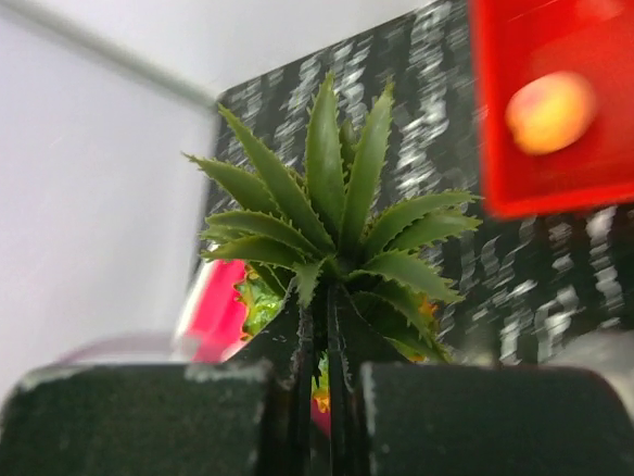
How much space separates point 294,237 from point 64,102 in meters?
0.816

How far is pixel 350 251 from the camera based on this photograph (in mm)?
136

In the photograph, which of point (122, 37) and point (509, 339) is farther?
point (122, 37)

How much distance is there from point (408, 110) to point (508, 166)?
0.650ft

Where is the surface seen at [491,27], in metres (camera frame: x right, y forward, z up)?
(0.199, 0.476, 0.240)

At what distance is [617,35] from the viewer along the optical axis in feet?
1.424

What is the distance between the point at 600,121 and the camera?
1.405ft

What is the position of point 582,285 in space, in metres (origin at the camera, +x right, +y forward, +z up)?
(0.264, 0.413, -0.047)

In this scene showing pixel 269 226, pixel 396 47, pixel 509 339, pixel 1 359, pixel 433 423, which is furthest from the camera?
pixel 1 359

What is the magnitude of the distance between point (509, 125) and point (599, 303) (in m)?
0.206

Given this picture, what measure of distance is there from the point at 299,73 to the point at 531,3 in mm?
407

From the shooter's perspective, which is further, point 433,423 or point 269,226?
point 269,226

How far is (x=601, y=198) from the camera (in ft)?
1.145

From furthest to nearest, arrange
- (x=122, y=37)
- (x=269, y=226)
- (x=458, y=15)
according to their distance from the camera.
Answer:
1. (x=122, y=37)
2. (x=458, y=15)
3. (x=269, y=226)

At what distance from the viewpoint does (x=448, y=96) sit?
559mm

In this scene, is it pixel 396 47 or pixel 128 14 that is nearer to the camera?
pixel 396 47

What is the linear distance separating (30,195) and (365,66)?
600 millimetres

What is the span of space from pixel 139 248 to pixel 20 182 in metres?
0.233

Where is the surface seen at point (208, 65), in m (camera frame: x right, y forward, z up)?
(-0.217, 0.854, 0.346)

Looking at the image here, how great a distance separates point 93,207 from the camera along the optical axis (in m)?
0.801

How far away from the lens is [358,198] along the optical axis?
136 millimetres

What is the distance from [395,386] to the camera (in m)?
0.039

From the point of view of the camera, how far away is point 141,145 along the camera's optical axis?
2.857ft
